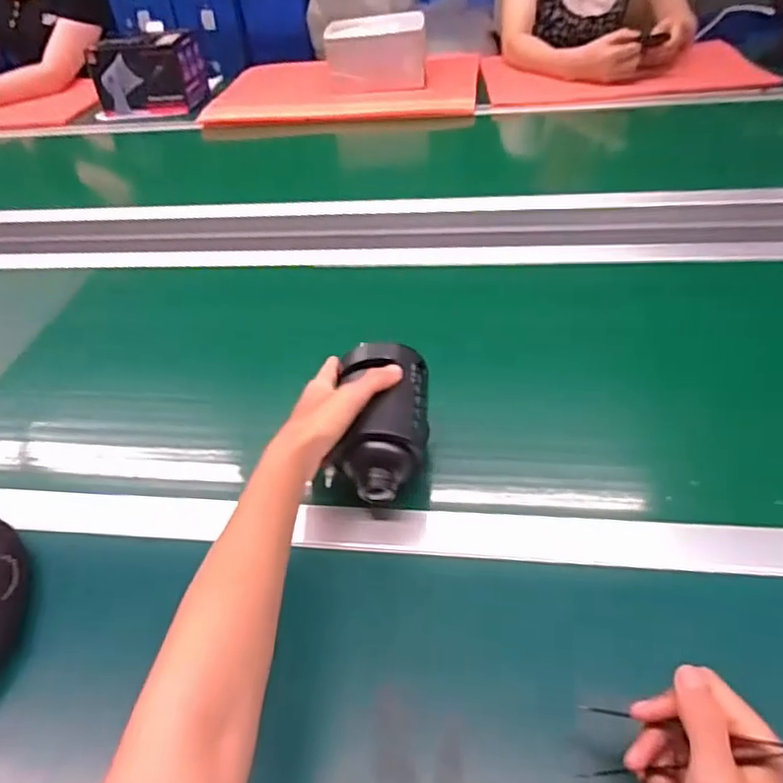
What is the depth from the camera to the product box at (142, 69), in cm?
142.0
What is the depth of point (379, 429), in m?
0.482
